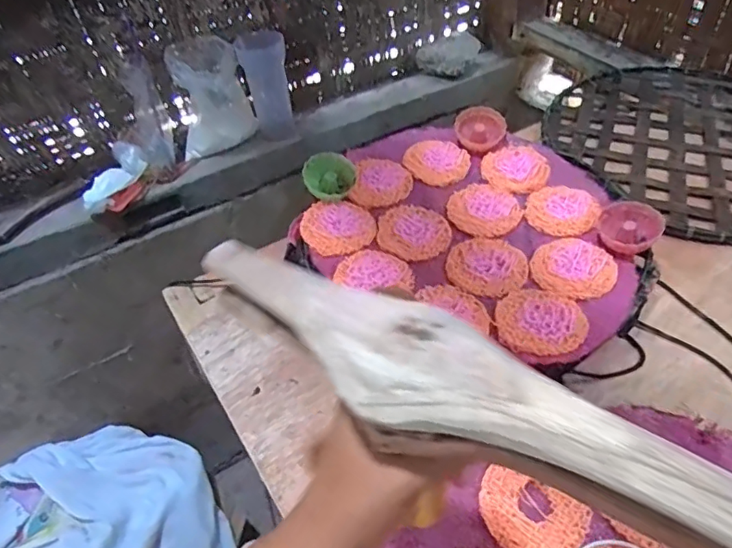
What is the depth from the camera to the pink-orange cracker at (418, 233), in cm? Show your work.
Edge pixels: (376, 234), (452, 234)
Physical size across the line of sight ≈ 8.2 cm
Apparent size = 452 − 376 = 76 px
Focal length ≈ 540 px
Depth = focal length × physical size ÷ apparent size = 540 × 8.2 ÷ 76 = 58.3 cm
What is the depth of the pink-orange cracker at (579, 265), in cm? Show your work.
Edge pixels: (529, 269), (618, 269)
Physical size across the line of sight ≈ 8.8 cm
Apparent size = 618 − 529 = 89 px
Depth = focal length × physical size ÷ apparent size = 540 × 8.8 ÷ 89 = 53.4 cm
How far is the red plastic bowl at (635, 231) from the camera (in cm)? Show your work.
Edge pixels: (596, 227), (665, 227)
Physical size across the line of sight ≈ 7.1 cm
Apparent size = 665 − 596 = 69 px
Depth = focal length × physical size ÷ apparent size = 540 × 7.1 ÷ 69 = 55.6 cm
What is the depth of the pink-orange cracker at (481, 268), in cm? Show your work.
Edge pixels: (444, 268), (528, 268)
Physical size across the line of sight ≈ 8.4 cm
Apparent size = 528 − 444 = 84 px
Depth = focal length × physical size ÷ apparent size = 540 × 8.4 ÷ 84 = 54.0 cm
